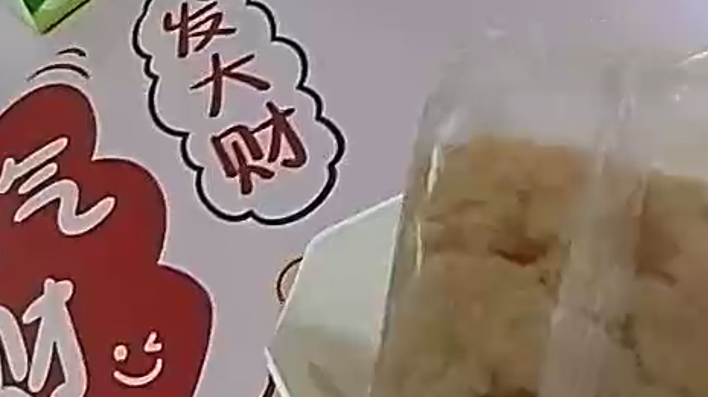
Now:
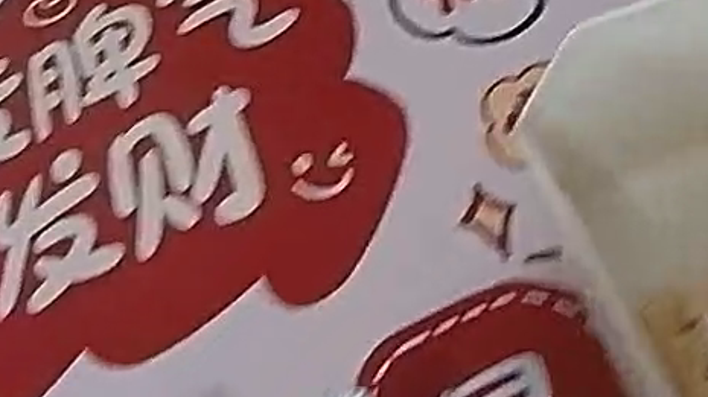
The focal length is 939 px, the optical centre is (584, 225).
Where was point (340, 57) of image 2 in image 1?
[152, 243]
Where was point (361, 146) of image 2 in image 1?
[170, 334]
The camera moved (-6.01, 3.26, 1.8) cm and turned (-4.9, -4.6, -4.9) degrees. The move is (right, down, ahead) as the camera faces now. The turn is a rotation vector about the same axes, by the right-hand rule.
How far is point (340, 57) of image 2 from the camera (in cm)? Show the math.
Match in image 1: (152, 243)
Lens distortion: too large to triangulate
Depth ≈ 40.7 cm
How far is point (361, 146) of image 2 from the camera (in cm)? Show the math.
Match in image 1: (170, 334)
Lens distortion: too large to triangulate
Depth ≈ 38.0 cm
